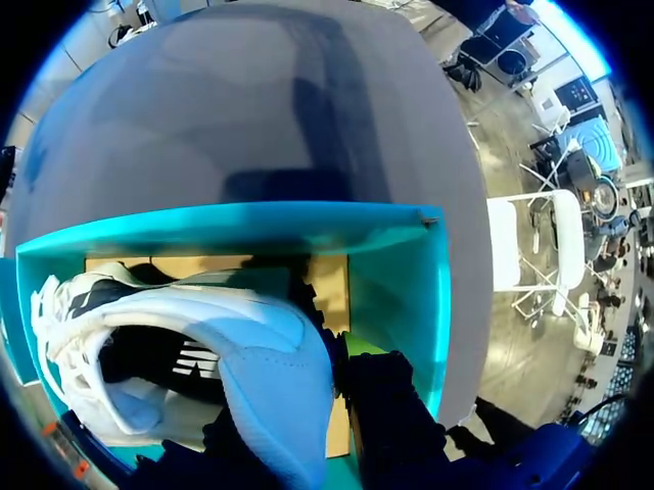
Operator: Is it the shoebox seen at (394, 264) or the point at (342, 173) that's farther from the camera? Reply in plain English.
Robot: From the camera's viewpoint, the farther of the shoebox seen at (394, 264) and the point at (342, 173) is the point at (342, 173).
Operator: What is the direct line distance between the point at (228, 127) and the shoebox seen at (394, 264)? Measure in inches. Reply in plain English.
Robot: A string stretched from the point at (228, 127) to the shoebox seen at (394, 264) would measure 9.2 in.
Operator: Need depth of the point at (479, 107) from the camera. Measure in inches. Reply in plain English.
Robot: The range from the camera to the point at (479, 107) is 52.1 in.
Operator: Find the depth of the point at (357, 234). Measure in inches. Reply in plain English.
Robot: Along the camera's viewing axis, the point at (357, 234) is 3.6 in out.
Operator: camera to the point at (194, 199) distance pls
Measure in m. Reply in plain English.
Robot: The point at (194, 199) sits 0.196 m from the camera.
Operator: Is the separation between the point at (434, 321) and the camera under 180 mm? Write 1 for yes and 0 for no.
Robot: 1
